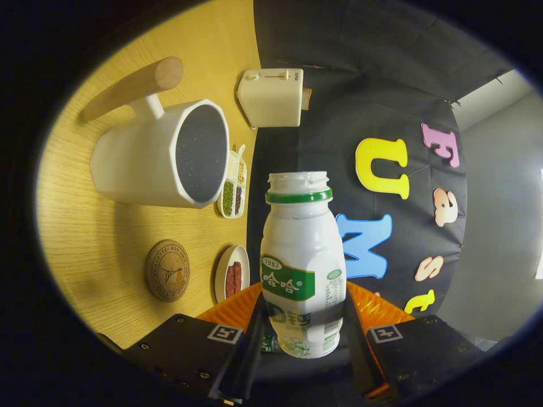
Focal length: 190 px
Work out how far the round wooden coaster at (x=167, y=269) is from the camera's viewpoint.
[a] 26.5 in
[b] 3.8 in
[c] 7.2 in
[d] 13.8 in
c

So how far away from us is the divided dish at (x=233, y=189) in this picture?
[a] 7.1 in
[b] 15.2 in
b

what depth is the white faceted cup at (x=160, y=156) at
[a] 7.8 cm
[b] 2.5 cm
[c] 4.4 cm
a

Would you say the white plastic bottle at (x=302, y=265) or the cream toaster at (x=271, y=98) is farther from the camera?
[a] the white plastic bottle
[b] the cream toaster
b

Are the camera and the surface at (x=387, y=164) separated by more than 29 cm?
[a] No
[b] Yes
b

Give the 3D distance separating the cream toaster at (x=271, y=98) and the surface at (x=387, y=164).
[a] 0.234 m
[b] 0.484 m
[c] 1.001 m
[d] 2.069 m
b

